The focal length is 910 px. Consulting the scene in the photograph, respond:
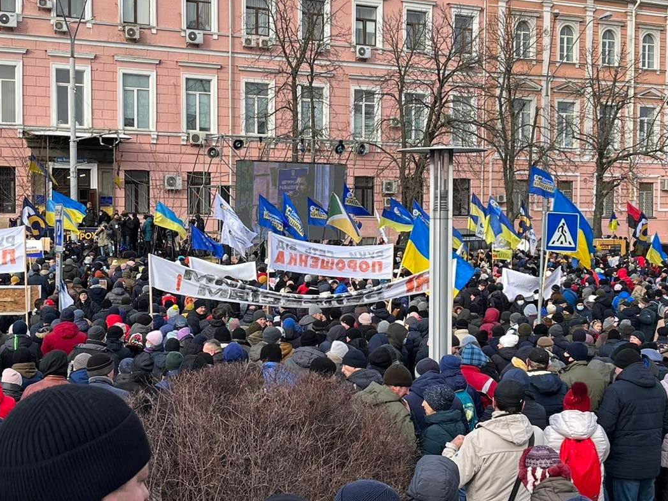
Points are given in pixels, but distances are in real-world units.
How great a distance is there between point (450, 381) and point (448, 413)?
2.95ft

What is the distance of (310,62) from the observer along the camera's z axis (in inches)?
1416

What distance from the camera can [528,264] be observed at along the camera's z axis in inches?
892

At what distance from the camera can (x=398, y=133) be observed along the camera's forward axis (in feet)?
134

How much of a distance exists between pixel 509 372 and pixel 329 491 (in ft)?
7.46

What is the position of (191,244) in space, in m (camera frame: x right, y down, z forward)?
(-3.61, -0.15, 23.03)

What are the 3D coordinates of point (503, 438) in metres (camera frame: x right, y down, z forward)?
(1.12, 1.25, 6.07)

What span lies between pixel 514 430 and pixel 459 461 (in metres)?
0.42

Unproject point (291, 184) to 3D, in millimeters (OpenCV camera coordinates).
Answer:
(-1505, -2320, 32256)

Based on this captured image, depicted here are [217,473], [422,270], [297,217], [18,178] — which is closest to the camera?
[217,473]

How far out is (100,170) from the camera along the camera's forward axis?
35.0 meters

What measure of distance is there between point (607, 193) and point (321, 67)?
46.3 ft

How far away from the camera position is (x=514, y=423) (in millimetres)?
6149

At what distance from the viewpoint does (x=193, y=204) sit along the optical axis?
36.3 m

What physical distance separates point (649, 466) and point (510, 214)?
31949mm

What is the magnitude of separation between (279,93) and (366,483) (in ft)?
118

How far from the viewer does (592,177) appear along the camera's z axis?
45.5m

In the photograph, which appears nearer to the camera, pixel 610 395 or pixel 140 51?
pixel 610 395

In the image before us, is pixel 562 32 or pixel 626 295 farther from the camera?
pixel 562 32

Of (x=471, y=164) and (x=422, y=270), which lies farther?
(x=471, y=164)

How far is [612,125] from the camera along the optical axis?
4241cm

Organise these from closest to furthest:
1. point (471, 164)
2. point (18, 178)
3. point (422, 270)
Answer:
point (422, 270)
point (18, 178)
point (471, 164)

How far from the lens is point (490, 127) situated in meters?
39.8
